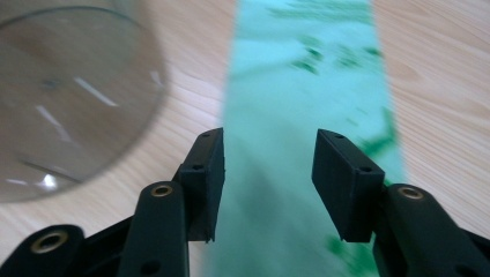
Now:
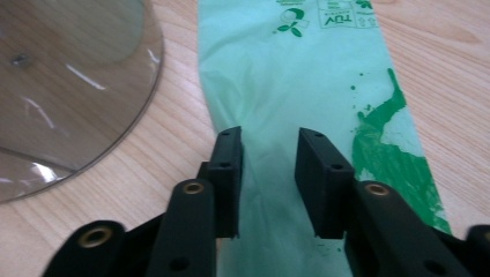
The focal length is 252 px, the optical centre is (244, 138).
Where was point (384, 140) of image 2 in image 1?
hidden
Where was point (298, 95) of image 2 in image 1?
hidden
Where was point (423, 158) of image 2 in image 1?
hidden
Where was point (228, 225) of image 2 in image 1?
on the gripper
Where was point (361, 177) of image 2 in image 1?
hidden
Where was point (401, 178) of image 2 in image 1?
hidden
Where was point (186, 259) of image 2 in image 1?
on the gripper
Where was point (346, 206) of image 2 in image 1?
on the gripper
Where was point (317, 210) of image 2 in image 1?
on the gripper
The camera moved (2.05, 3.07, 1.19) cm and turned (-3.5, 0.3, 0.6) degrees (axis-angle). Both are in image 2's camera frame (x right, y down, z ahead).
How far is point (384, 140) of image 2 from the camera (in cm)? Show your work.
Same point in image 1: hidden, so can't triangulate
Estimated depth: about 11.9 cm
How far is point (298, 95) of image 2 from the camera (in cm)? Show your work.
Same point in image 1: hidden, so can't triangulate
Estimated depth: about 12.7 cm
